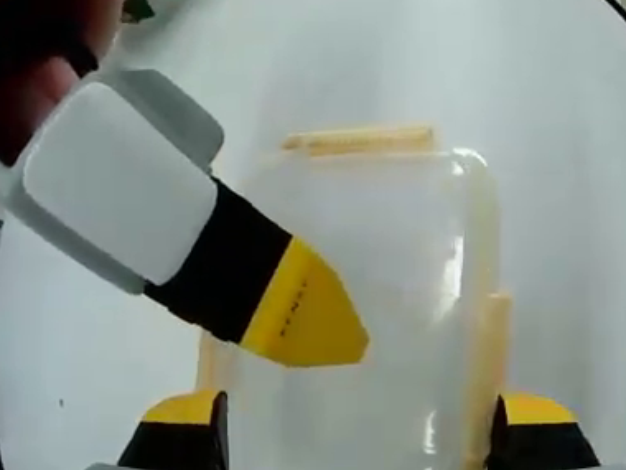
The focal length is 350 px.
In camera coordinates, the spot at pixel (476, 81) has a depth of 193 mm.
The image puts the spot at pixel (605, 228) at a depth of 138 mm.
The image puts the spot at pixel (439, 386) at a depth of 161 mm.
